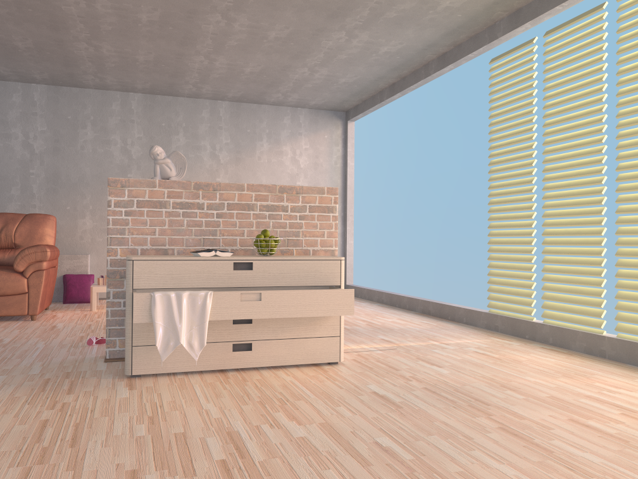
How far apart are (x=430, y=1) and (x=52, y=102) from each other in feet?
14.9

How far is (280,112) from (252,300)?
4.91 m

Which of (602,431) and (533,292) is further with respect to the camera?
(533,292)

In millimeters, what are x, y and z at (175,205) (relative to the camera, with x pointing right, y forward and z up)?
(-853, 3340, 201)

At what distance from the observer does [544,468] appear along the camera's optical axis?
1738mm

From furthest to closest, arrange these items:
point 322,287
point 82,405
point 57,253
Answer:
point 57,253
point 322,287
point 82,405

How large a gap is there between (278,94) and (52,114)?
2607 mm

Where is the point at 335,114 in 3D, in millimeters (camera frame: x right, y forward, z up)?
(226, 7569, 1686)

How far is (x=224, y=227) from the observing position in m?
3.43

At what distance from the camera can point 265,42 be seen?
5001 mm

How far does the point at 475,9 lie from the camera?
4241 millimetres

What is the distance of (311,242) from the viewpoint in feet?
11.8

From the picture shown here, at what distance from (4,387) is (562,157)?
11.8 feet

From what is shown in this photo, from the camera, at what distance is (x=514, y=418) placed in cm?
224

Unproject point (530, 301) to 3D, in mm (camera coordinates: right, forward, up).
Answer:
(1559, 4142, -456)

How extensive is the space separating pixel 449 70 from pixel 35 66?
416 centimetres

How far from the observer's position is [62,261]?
632 centimetres

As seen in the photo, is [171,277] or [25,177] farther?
[25,177]

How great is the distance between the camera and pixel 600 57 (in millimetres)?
3532

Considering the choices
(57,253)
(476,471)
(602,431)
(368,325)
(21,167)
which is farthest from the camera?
(21,167)

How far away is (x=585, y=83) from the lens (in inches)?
144

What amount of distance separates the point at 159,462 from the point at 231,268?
4.42 ft

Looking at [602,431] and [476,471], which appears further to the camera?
[602,431]
